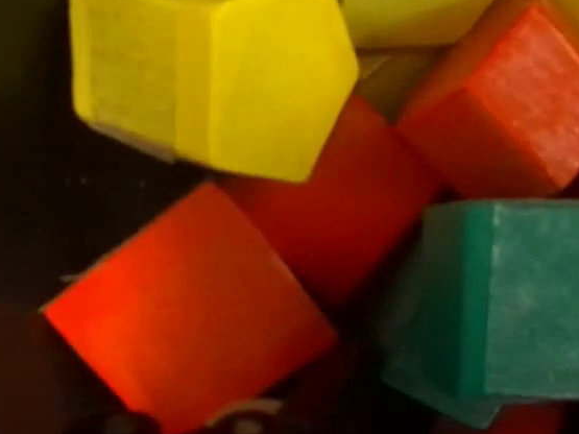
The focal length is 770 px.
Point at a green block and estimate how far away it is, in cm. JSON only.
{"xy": [567, 300], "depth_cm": 11.9}
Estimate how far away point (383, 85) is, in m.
0.15
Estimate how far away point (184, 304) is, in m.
0.14
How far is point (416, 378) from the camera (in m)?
0.14
